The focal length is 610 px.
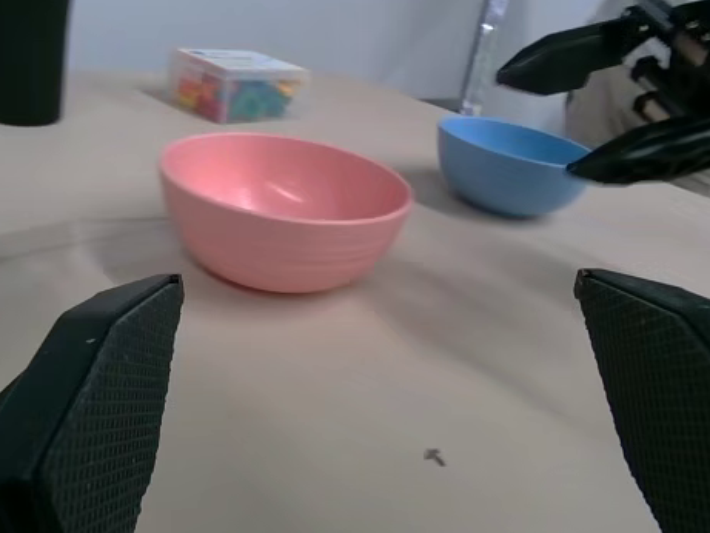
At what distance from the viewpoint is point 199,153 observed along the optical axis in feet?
1.11

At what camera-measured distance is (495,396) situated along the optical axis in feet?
0.90

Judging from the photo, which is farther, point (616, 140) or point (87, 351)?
point (616, 140)

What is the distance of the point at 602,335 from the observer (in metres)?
0.10

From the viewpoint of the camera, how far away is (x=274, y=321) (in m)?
0.30

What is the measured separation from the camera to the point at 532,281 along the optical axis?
15.47 inches

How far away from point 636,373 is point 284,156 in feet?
1.03

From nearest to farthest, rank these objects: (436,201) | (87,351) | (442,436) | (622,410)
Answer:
1. (87,351)
2. (622,410)
3. (442,436)
4. (436,201)

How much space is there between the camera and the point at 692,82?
0.28m

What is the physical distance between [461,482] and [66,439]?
0.615 ft

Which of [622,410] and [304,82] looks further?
[304,82]

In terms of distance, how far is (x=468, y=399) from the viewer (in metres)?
0.27

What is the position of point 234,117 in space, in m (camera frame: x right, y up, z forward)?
(-0.121, 0.151, 0.610)

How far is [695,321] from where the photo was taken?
76 millimetres

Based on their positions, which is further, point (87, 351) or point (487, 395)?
point (487, 395)

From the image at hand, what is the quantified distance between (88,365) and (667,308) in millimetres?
71

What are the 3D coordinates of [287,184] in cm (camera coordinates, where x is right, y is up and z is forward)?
(-4.3, 5.2, 38.5)

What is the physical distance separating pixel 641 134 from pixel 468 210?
0.737 ft

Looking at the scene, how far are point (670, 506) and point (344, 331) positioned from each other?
22.5cm

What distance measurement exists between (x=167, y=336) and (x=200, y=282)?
0.22m

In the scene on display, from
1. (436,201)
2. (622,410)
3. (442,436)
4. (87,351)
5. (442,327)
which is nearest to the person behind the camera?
(87,351)

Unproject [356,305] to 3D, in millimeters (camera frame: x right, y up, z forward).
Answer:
(1, -20, 323)

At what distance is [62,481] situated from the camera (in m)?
0.06
